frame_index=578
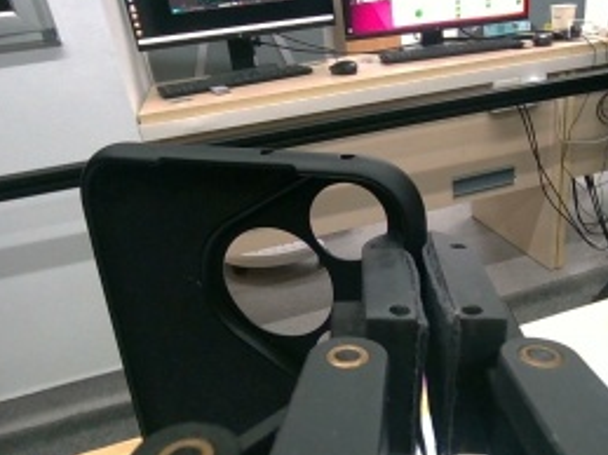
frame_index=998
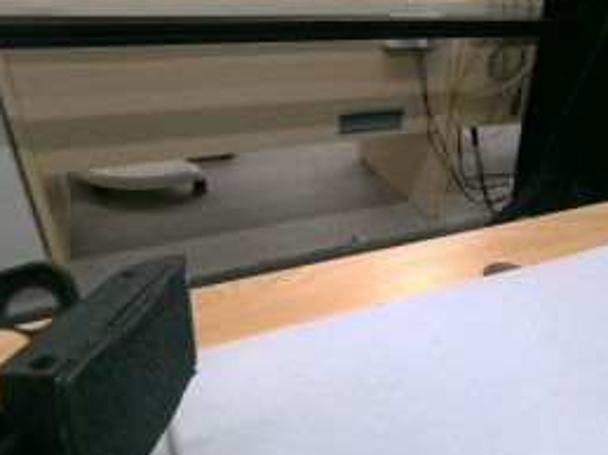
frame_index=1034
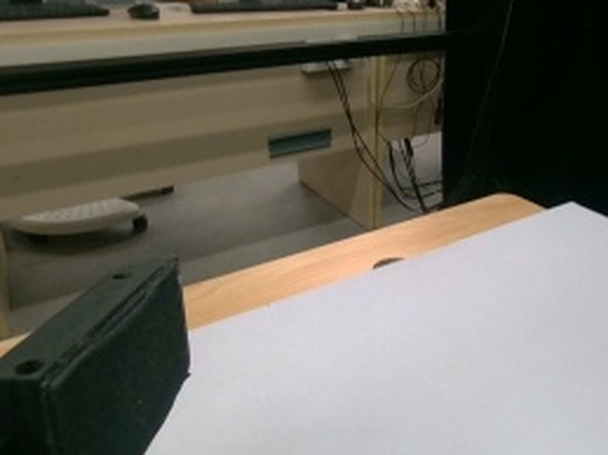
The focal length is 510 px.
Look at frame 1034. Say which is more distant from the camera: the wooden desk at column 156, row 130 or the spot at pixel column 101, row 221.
spot at pixel column 101, row 221
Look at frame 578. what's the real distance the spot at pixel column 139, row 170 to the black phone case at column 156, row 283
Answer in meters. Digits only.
0.03
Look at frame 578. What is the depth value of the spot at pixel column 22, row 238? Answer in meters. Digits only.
1.29
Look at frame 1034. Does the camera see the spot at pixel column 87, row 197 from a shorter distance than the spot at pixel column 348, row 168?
yes
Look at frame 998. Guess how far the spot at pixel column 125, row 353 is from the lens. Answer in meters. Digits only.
0.07
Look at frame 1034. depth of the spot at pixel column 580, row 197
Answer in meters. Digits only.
1.48
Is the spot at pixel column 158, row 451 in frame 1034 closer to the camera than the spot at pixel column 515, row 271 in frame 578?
yes
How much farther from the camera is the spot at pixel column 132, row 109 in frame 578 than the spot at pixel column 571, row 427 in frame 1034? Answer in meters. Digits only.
0.93
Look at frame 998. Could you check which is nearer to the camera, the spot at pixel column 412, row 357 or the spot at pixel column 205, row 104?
spot at pixel column 412, row 357
